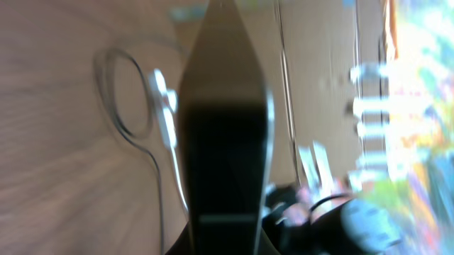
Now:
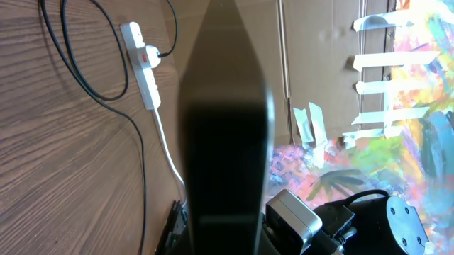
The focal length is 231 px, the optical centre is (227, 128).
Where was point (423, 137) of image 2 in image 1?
[430, 180]
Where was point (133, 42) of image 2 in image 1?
[157, 87]
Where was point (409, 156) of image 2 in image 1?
[418, 200]
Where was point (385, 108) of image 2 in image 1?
[387, 149]
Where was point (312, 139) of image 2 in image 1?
[318, 180]
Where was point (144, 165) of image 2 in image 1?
[159, 197]
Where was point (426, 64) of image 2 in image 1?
[422, 111]
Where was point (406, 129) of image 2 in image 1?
[411, 171]
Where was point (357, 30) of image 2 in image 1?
[354, 79]
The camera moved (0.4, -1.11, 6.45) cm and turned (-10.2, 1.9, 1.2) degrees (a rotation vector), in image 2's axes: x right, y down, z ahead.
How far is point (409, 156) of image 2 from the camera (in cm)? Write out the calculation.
Match in image 1: (418, 200)
Lens distortion: small
Corrected for the turn = (418, 200) rotated by (10.2, -1.9, -1.2) degrees = (400, 152)
Parallax in x = 400 - 409 = -9 px, too small to triangulate
Depth by eye ≈ 109.2 cm
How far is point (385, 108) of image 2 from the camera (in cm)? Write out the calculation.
Match in image 1: (387, 149)
Lens distortion: small
Corrected for the turn = (387, 149) rotated by (10.2, -1.9, -1.2) degrees = (376, 105)
Parallax in x = 376 - 385 = -9 px, too small to triangulate
Depth by eye ≈ 100.6 cm
